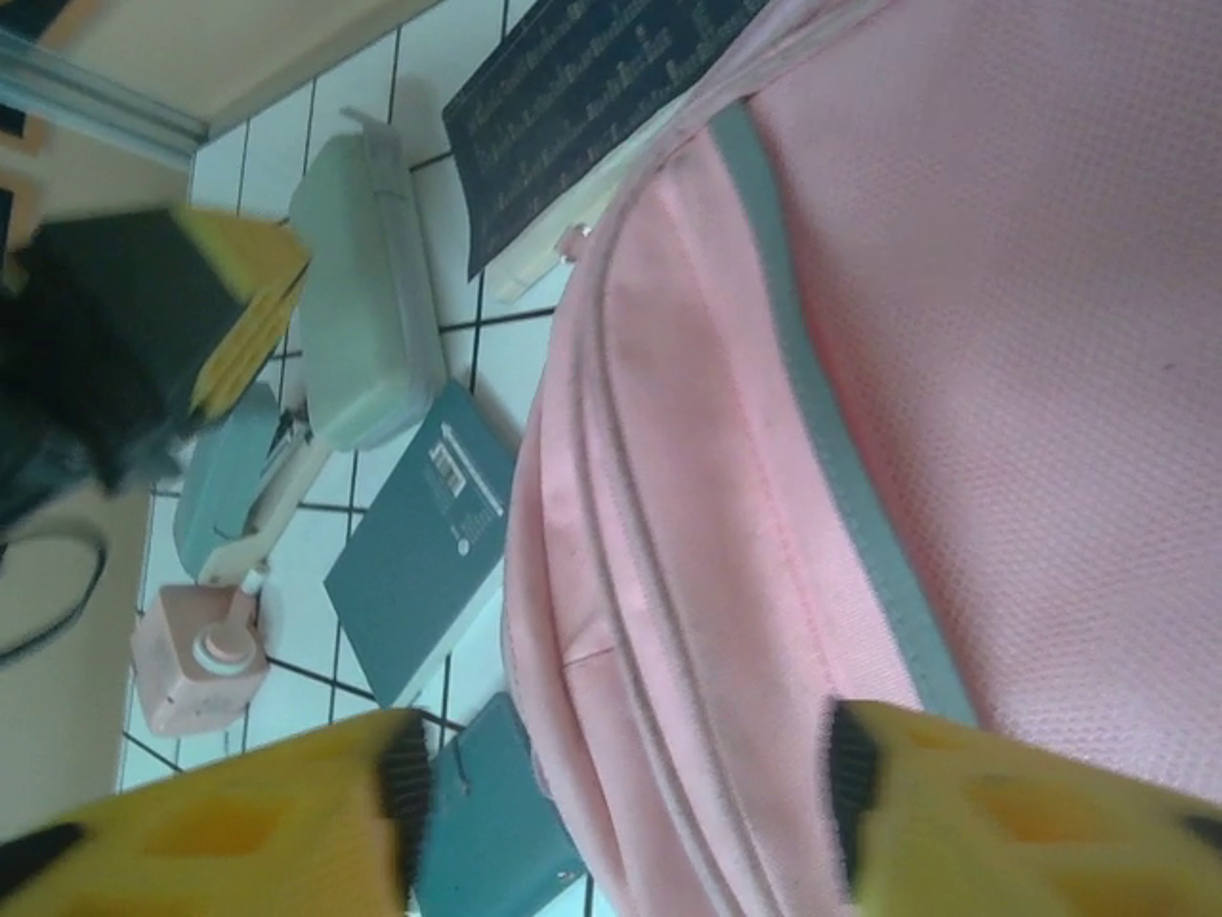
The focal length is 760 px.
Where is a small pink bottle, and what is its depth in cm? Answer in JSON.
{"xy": [189, 660], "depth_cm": 44.9}
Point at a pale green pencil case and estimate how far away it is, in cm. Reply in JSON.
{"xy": [361, 289], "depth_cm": 37.7}
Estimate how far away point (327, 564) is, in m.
0.451
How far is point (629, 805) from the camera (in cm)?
20.0
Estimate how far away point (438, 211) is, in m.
0.418
